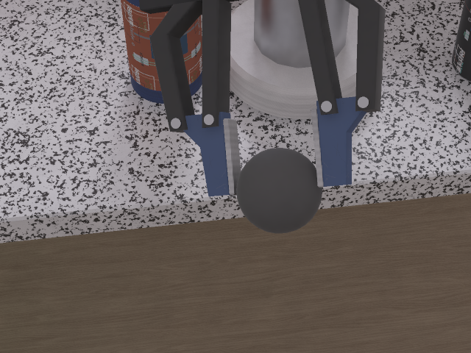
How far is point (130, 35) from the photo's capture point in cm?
76.8

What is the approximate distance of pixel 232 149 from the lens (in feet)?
1.361

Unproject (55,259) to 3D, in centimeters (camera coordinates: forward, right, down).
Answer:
(180.6, -33.1, 15.4)

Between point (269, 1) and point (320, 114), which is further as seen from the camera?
point (269, 1)

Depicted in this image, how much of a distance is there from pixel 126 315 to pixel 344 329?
383 millimetres

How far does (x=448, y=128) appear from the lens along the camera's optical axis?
79.3 cm

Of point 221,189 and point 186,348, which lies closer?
point 221,189

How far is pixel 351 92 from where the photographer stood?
79.0 centimetres

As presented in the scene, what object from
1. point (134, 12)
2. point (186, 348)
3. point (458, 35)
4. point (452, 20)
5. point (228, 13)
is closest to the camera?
point (228, 13)

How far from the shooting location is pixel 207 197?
75.0 cm

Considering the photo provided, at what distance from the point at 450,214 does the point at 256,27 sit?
1159 millimetres

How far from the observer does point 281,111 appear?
791 mm

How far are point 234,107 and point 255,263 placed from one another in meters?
1.013

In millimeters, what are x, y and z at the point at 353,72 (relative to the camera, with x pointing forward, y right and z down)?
(785, 95, -83)

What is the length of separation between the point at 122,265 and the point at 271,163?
4.681 ft

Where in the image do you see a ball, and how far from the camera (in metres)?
(279, 190), 0.394 metres

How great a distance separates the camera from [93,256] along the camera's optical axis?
1811 mm

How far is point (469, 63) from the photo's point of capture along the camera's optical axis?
0.807 m
